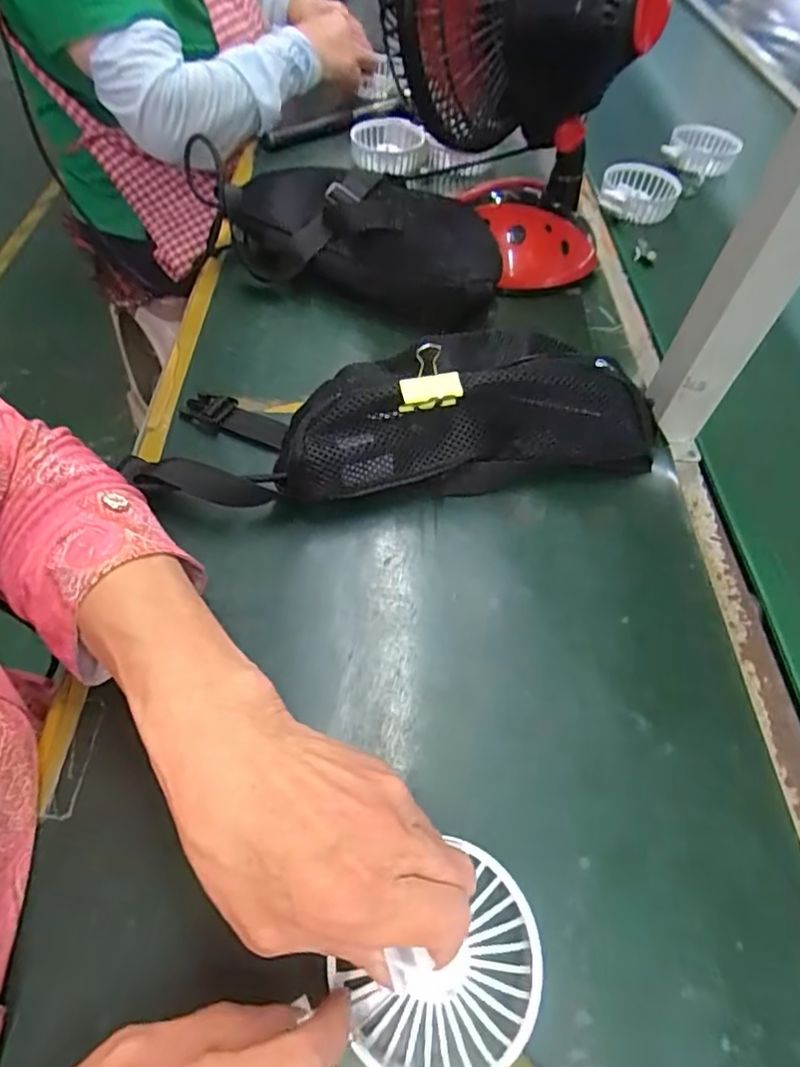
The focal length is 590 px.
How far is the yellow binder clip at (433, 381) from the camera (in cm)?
39.5
